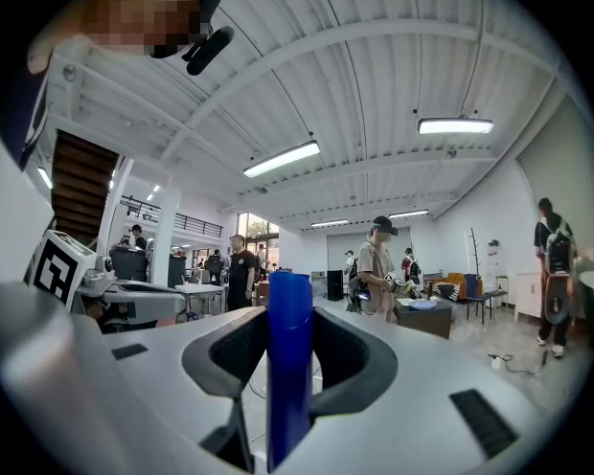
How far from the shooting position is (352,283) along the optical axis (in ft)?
4.41

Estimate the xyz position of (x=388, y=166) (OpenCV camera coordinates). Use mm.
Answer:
(1479, -1150, 1987)

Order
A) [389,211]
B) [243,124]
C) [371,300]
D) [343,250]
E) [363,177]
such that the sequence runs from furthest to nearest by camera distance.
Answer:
[343,250] > [389,211] > [363,177] > [243,124] > [371,300]

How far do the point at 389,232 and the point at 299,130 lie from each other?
1.66 meters

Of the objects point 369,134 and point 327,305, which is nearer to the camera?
point 369,134

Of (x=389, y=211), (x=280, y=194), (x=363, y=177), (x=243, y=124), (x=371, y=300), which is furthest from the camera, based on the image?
(x=389, y=211)

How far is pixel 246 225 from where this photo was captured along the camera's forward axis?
4733 mm

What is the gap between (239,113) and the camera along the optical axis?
135.1 cm

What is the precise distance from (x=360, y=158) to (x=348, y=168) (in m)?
0.27

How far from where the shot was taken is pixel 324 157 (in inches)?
85.88

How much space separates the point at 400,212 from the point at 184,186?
537.8 centimetres

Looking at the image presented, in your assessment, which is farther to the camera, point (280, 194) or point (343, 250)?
point (343, 250)

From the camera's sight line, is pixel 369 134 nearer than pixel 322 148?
Yes

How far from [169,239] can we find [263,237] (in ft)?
9.84

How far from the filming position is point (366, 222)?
14.514 ft

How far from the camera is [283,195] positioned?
3.48 metres

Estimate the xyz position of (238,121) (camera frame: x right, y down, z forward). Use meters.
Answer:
(-0.732, -1.466, 1.453)

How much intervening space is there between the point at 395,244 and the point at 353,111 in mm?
4151

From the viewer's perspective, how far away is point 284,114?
4.682ft

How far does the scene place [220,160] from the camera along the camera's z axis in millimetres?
2103

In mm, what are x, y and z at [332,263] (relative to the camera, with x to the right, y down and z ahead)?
(1168, 858, 4606)

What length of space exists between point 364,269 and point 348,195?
8.918 ft

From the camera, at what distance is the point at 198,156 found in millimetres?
1947
